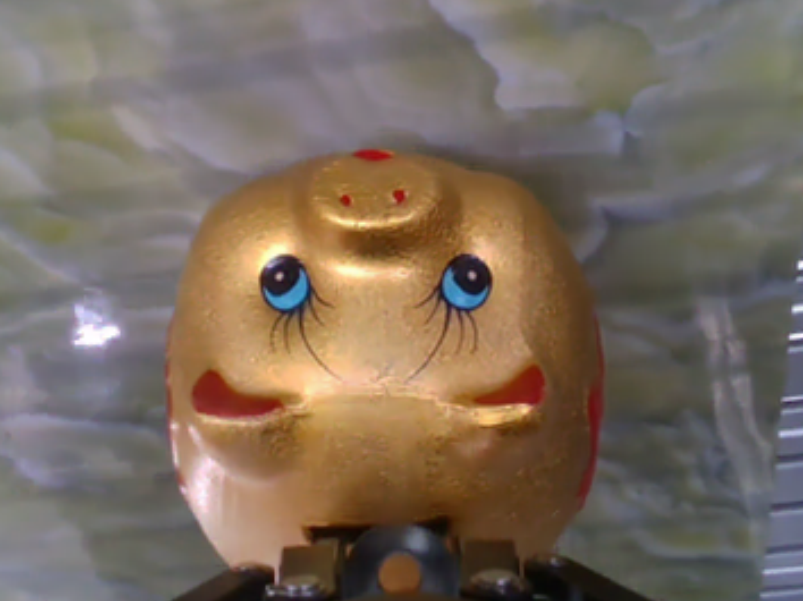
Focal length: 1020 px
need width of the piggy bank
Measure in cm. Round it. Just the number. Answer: 12
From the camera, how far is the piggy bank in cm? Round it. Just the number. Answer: 25
